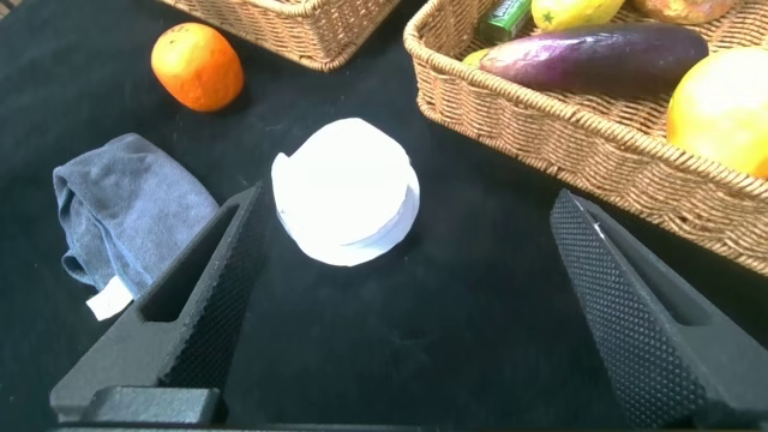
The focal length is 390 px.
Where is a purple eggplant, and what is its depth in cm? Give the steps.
Pixel: (630, 59)
Edge pixels: (594, 27), (594, 93)
Size in the image = 93 - 27 = 66 px
Physical size ~ 4.2 cm
Depth = focal length * physical size / size in the image = 390 * 4.2 / 66 = 24.8 cm
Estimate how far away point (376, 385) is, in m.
0.242
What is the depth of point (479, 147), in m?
0.297
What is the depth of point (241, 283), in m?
0.104
